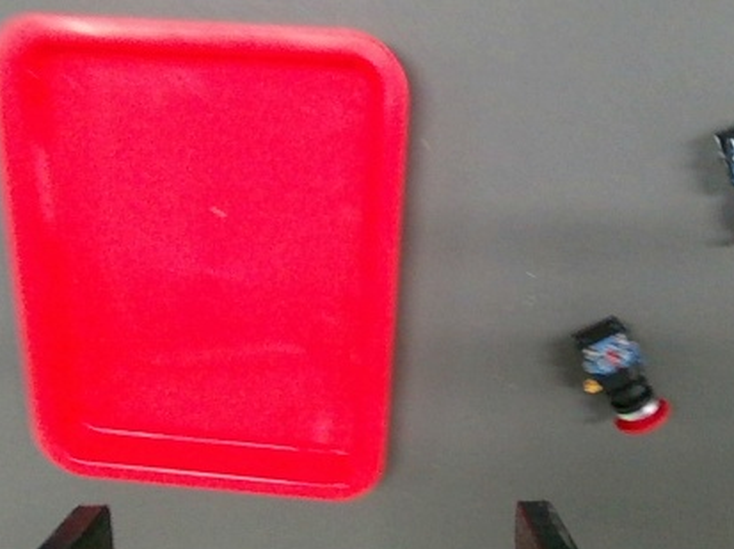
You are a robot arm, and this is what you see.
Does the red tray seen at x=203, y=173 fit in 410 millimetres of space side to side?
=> yep
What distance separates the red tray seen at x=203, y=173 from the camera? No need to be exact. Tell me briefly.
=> Somewhere near 471 millimetres.
